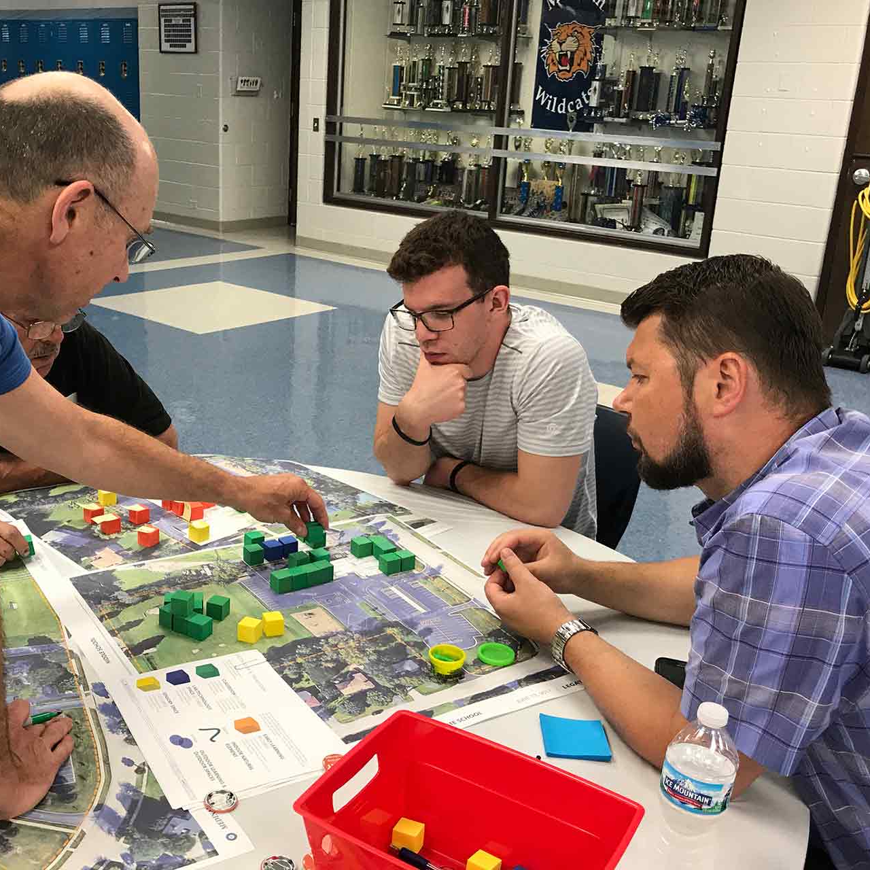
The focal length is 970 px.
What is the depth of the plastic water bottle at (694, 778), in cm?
122.0
